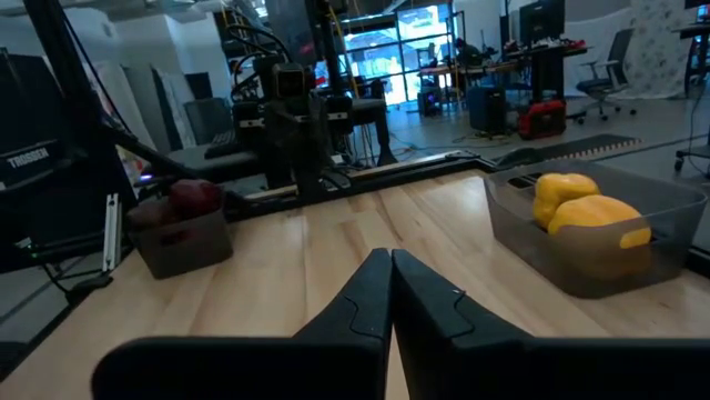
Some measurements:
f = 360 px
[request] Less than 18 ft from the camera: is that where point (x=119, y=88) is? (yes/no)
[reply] Yes
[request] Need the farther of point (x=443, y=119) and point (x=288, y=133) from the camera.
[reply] Point (x=443, y=119)
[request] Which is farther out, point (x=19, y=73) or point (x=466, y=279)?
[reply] Point (x=19, y=73)
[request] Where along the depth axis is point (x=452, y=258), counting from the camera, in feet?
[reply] About 1.5 ft
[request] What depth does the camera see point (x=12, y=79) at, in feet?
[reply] About 7.5 ft
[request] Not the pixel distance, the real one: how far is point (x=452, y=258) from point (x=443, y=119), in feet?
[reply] About 16.9 ft
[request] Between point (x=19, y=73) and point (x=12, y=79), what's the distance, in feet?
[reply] About 0.6 ft
